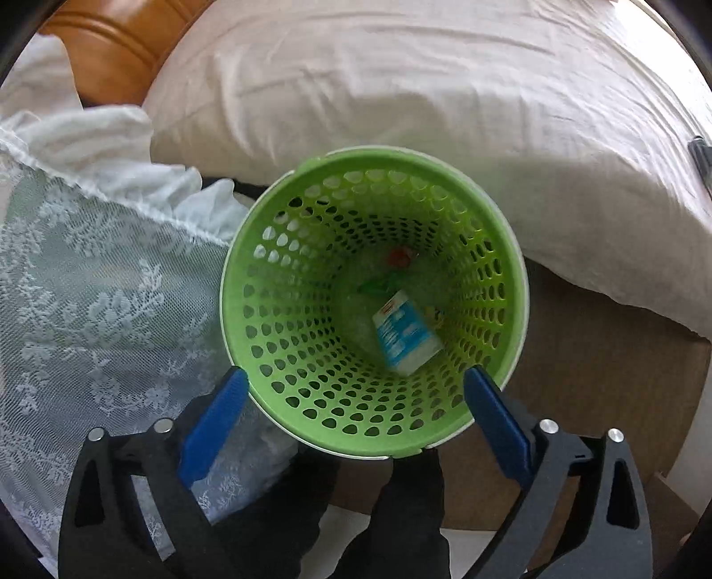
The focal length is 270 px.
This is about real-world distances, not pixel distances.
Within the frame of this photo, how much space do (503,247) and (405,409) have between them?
0.186 meters

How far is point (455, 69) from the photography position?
0.710 ft

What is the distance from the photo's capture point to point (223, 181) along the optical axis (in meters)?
0.256

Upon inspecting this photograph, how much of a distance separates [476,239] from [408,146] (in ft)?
0.379

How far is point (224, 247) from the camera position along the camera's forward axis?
24.4 centimetres

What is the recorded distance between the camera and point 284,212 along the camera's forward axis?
0.866ft

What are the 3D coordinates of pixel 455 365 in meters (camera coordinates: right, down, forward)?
(0.113, 0.082, 0.289)

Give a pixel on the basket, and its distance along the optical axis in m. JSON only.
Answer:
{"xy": [276, 285], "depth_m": 0.314}

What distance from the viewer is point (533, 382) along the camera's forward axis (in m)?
0.640

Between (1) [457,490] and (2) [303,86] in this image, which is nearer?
(2) [303,86]

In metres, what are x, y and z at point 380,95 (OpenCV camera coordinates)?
(0.026, -0.210, 0.235)

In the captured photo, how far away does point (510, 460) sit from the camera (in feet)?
0.225

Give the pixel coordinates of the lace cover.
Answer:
[89, 290]

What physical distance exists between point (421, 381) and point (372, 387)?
6.5 centimetres

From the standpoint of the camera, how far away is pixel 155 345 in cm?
19.6

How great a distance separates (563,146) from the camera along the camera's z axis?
18.7cm

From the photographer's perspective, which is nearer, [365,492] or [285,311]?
[285,311]

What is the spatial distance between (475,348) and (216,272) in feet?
0.886

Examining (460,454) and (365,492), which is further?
(365,492)
